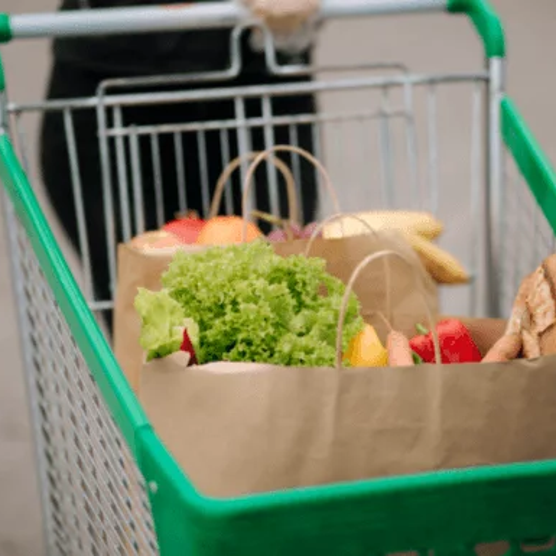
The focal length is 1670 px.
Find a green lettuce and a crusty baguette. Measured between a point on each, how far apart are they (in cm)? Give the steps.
Green lettuce: pixel (256, 305), depth ≈ 130.9 cm
Crusty baguette: pixel (549, 309), depth ≈ 132.7 cm
Offset in the image plane ≈ 23.2 cm
Depth offset = 132.7 − 130.9 = 1.8 cm
Total distance = √(offset in the image plane² + depth offset²) = √(23.2² + 1.8²) = 23.3 cm
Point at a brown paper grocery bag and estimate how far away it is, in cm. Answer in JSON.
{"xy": [361, 416], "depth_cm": 120.4}
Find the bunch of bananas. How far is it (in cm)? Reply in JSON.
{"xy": [412, 233], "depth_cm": 151.0}
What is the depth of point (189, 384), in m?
1.219
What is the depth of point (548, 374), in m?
1.245
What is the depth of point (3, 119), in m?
1.429
